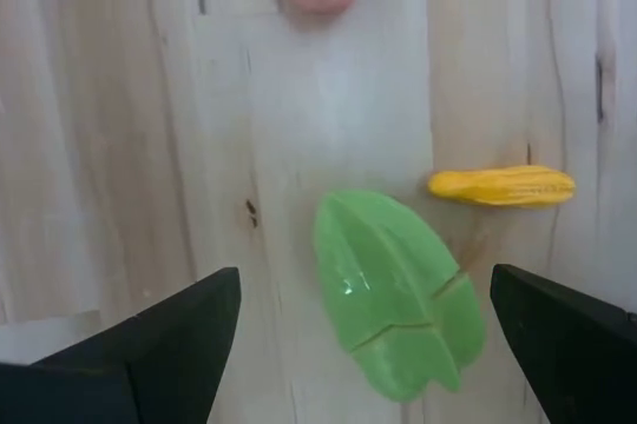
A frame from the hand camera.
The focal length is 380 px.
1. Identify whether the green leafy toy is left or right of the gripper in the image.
right
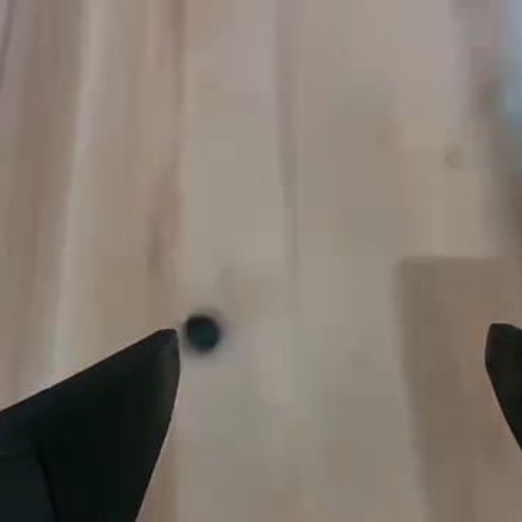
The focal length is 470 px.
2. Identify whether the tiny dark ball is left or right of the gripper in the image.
left
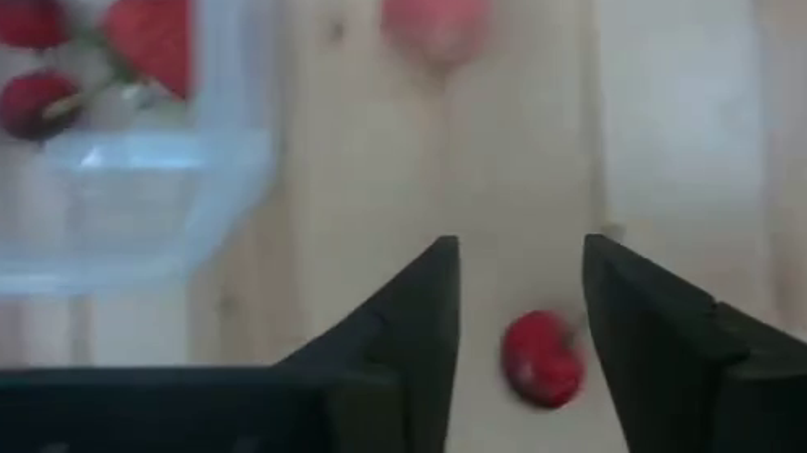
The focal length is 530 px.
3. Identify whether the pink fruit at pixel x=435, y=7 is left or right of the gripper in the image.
left
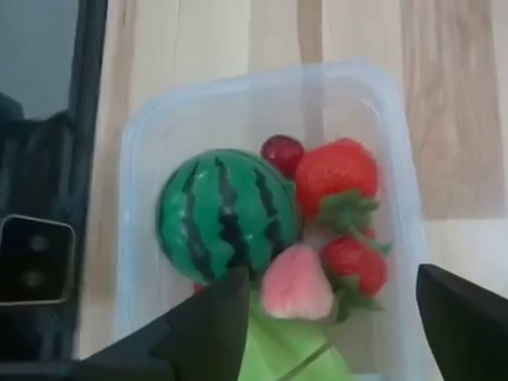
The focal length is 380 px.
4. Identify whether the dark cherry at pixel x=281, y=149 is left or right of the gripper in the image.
left
